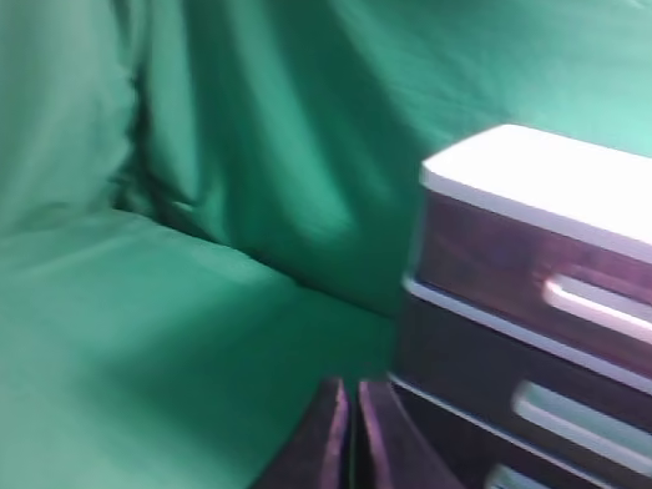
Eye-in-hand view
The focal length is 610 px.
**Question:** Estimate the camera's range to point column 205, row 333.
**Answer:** 753 millimeters

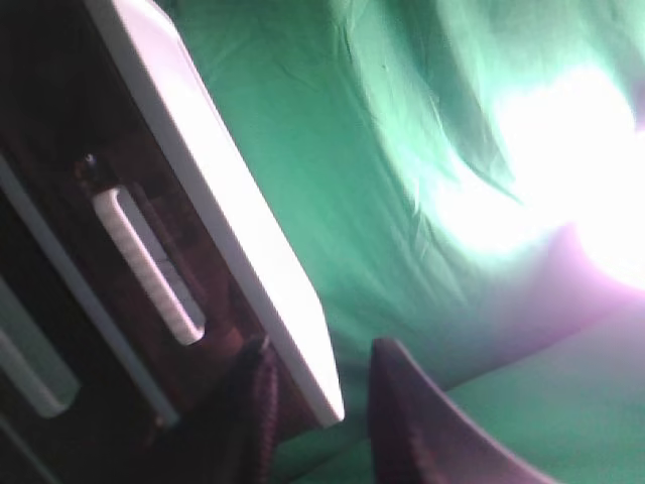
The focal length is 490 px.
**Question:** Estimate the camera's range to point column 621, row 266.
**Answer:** 597 millimeters

